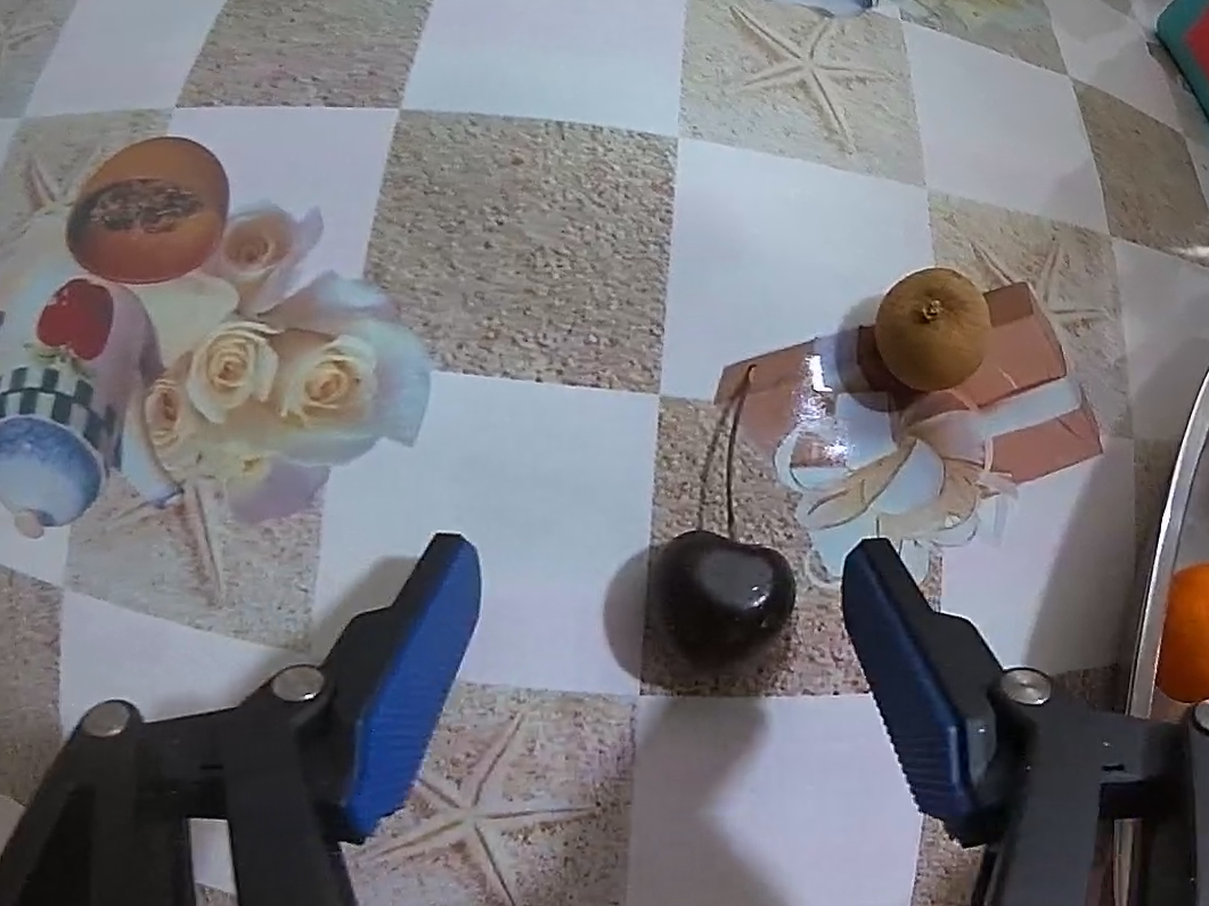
[request] If this photo were rotated 90 degrees clockwise, would the dark cherry at (720, 596) end up above or below the brown longan?
[reply] above
[request] To swap the places of the brown longan and the dark cherry at (720, 596), which way in the image must the brown longan move, left or right?
[reply] left
[request] To centre the steel bowl at (1202, 425) in the frame, would a right or left pan of the camera help?
[reply] right
[request] If the left and right halves of the photo were swapped, would the part of the steel bowl at (1202, 425) end up in the right half?
[reply] no
[request] Which of the brown longan or the dark cherry at (720, 596) has the larger y coordinate if y increases upward in the image?
[reply] the brown longan
